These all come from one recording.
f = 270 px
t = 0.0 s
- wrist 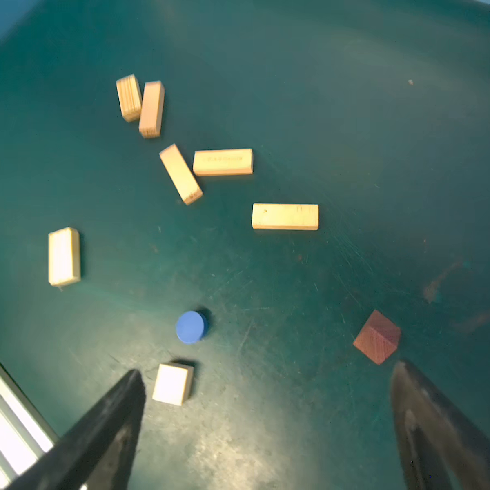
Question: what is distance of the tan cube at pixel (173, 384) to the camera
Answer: 10.5 inches

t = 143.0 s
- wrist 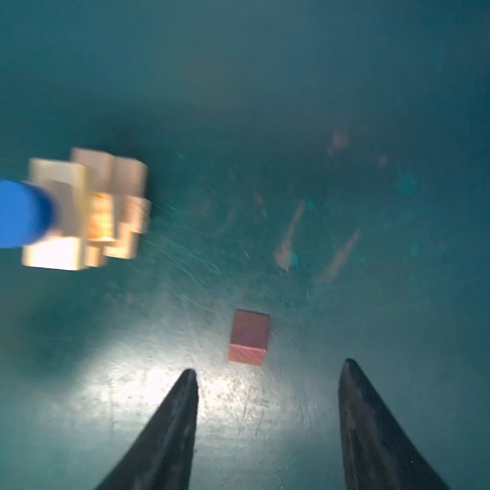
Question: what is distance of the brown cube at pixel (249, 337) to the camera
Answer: 8.6 inches

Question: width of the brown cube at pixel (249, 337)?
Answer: 1.2 inches

